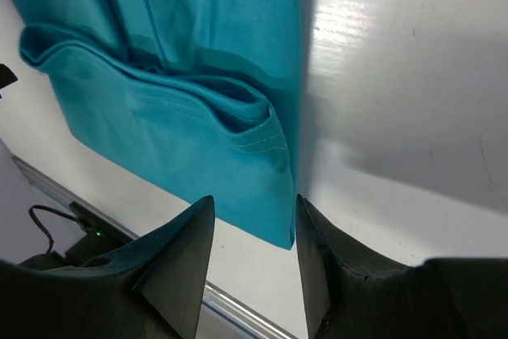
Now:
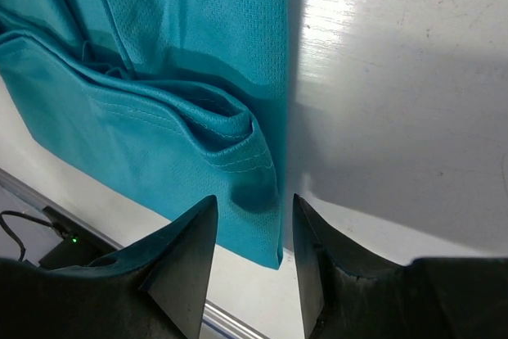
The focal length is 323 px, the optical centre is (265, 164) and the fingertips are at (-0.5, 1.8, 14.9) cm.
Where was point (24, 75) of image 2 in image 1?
[70, 78]
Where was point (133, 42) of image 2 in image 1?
[170, 43]
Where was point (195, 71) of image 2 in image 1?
[222, 68]
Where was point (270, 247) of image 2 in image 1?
[283, 227]
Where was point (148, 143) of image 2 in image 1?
[177, 132]
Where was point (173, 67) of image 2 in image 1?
[202, 65]
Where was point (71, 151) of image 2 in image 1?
[106, 145]
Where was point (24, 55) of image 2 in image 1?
[70, 60]
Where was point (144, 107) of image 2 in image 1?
[177, 99]
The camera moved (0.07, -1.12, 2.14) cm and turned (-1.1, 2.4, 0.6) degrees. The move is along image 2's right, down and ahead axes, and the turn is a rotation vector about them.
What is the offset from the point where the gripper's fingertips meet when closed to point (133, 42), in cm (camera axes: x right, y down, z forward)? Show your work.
Match in image 1: (170, 43)
Lens distortion: small
Corrected for the turn = (170, 43) rotated by (1.1, -2.4, -0.6) degrees = (153, 35)
Disparity in x = 153 - 133 = 20 px
Pixels from centre = 153 - 265 = -112 px
Depth = (focal length × move right - pixels from centre × move ahead) / disparity = (323 × 0.07 - (-112) × 2.14) / 20 = (22.61 - (-239.68)) / 20 = 262.29 / 20 = 13.1 cm
Right of the camera = (x - centre x) × depth / focal length = (133 - 265) × 13.1 / 323 = -5.4 cm
Down from the camera = (y - centre y) × depth / focal length = (42 - 164) × 13.1 / 323 = -4.9 cm
From the fingertips = (right, down, depth) - fingertips = (-5.4, -4.9, 13.1) - (-0.5, 1.8, 14.9) = (-4.9, -6.7, -1.8) cm
Would the fingertips close on that exact spot? no
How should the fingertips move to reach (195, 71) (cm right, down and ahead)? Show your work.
Match in image 1: (222, 68)
Lens distortion: small, but there's too little parallax to triangulate reliably
Estimated depth ≈ 13.3 cm
Right of the camera = (x - centre x) × depth / focal length = (195 - 265) × 13.3 / 323 = -2.9 cm
Down from the camera = (y - centre y) × depth / focal length = (71 - 164) × 13.3 / 323 = -3.8 cm
From the fingertips = (right, down, depth) - fingertips = (-2.9, -3.8, 13.3) - (-0.5, 1.8, 14.9) = (-2.4, -5.6, -1.6) cm
Would the fingertips close on that exact spot? no
